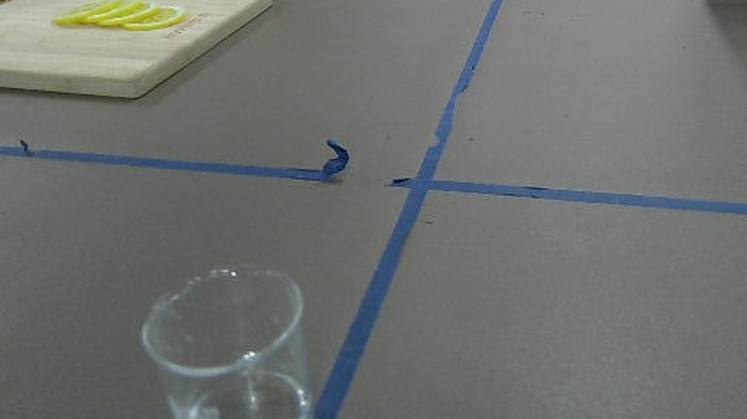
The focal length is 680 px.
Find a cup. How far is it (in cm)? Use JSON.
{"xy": [224, 340], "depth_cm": 24.8}
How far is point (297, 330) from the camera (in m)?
0.223
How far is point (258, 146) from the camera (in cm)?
44.4
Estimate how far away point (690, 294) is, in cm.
31.1
